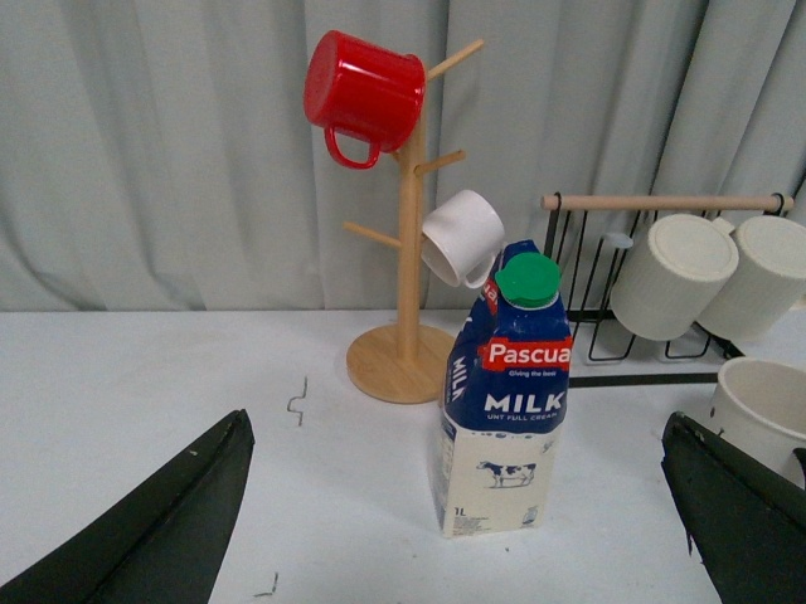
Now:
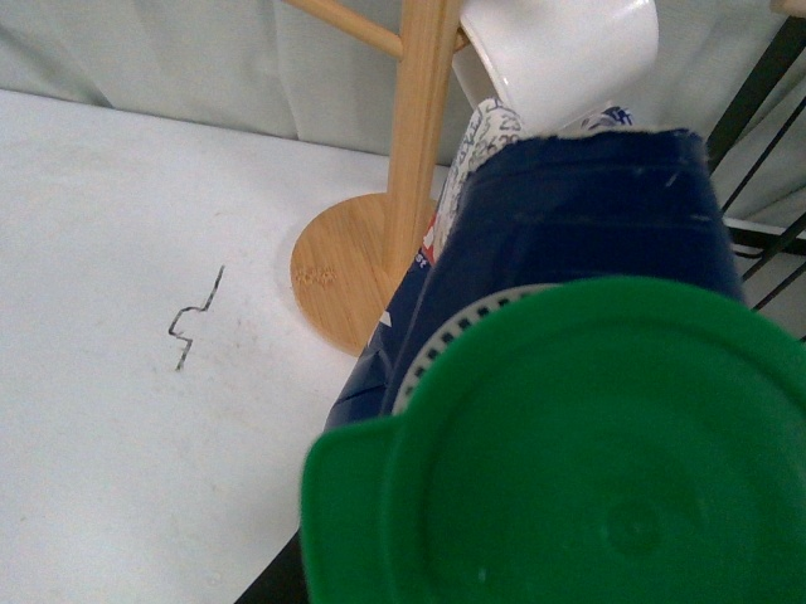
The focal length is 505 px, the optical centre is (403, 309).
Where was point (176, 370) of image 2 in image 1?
[299, 426]
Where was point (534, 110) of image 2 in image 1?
[460, 261]
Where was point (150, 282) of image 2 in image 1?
[267, 390]
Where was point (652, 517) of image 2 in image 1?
moved
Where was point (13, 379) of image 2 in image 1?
hidden
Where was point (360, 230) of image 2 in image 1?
[380, 344]
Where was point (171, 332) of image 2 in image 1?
[289, 410]
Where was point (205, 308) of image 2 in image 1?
[304, 396]
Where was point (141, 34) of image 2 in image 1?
[242, 263]
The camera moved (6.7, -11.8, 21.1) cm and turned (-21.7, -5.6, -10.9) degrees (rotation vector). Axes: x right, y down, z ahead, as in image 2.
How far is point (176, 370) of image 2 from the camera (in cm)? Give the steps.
Match in image 1: (299, 426)
Lens distortion: small
Without the rotation = (299, 426) rotated by (21.7, 5.6, 10.9) degrees = (349, 216)
Parallax in x = 349 - 176 = 173 px
Pixels from centre = 349 - 403 = -54 px
Depth = (focal length * move right - pixels from centre * move ahead) / parallax = (505 * 6.7 - (-54) * 21.1) / 173 = (3383.5 - (-1139.4)) / 173 = 4522.9 / 173 = 26.1 cm
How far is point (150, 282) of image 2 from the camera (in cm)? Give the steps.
Match in image 1: (267, 390)
Lens distortion: small
Without the rotation = (267, 390) rotated by (21.7, 5.6, 10.9) degrees = (322, 175)
Parallax in x = 322 - 150 = 172 px
Pixels from centre = 322 - 403 = -81 px
Depth = (focal length * move right - pixels from centre * move ahead) / parallax = (505 * 6.7 - (-81) * 21.1) / 172 = (3383.5 - (-1709.1)) / 172 = 5092.6 / 172 = 29.6 cm
